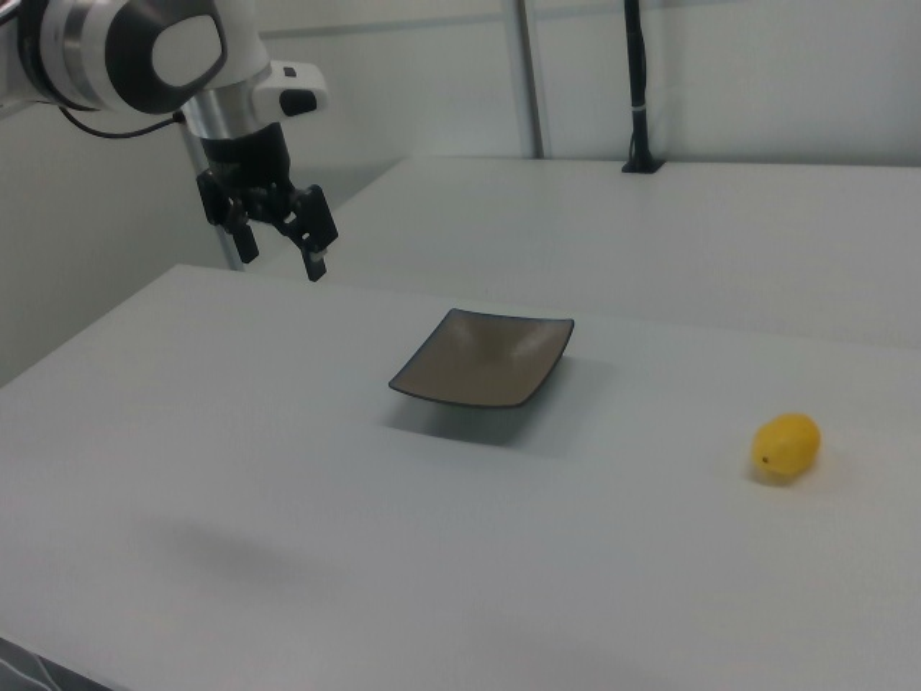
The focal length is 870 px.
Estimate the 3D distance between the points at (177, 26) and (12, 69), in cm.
14.4
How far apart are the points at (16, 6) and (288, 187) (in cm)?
26.8
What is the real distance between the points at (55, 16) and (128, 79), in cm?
7.9
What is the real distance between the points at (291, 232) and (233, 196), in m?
0.074
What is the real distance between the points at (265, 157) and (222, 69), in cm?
9.3
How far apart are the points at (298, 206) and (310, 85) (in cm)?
11.2
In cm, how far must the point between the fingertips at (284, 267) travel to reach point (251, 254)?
4.4
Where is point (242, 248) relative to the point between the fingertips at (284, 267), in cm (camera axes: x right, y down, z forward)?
-4.5, -2.0, 0.2
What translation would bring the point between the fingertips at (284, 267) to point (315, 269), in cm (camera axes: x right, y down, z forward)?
3.9, 0.6, -3.7
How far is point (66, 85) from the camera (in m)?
0.681
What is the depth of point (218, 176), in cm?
82.1
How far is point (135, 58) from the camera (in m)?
0.648
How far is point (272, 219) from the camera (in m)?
0.852
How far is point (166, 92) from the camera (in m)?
0.674
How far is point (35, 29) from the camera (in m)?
0.671
